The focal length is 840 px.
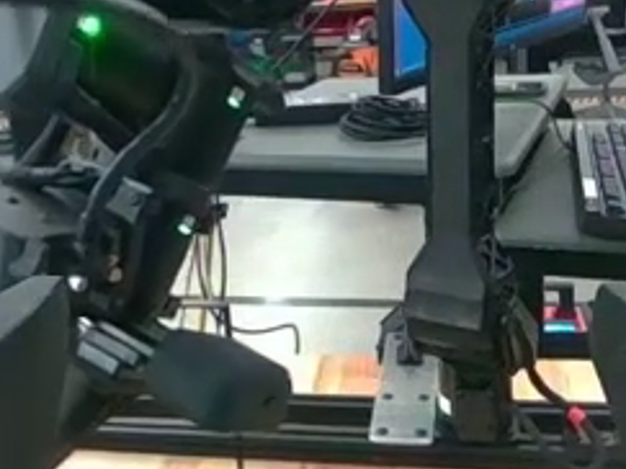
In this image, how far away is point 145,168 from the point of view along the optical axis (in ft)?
1.092

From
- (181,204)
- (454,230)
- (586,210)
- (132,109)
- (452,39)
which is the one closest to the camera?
(132,109)

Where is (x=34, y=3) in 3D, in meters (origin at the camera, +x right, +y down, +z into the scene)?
(-0.098, -0.081, 0.283)

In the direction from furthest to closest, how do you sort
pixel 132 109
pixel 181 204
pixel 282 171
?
pixel 282 171 → pixel 181 204 → pixel 132 109

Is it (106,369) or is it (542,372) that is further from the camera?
(542,372)

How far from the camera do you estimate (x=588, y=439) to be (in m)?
0.651

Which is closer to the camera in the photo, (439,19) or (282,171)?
(439,19)

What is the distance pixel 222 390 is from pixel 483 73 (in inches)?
13.75

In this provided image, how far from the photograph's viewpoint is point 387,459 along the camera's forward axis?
26.59 inches

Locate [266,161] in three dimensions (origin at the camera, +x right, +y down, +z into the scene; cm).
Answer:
(-6.1, -9.5, 106.3)

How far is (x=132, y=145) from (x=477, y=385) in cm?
41.7

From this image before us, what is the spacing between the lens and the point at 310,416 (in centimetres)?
72.3

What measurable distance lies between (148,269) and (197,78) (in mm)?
81

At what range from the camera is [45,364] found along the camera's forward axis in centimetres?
9.7

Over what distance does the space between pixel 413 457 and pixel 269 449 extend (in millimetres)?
116

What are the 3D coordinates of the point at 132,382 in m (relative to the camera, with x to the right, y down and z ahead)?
(-0.073, 0.059, 0.336)

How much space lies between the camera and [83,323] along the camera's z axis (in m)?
0.338

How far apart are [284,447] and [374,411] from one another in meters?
0.081

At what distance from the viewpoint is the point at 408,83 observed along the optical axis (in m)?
0.931

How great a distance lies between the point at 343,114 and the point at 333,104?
0.024 m

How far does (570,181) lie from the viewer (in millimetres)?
1119

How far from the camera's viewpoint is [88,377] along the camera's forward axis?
337 millimetres

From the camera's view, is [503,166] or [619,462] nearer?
[619,462]
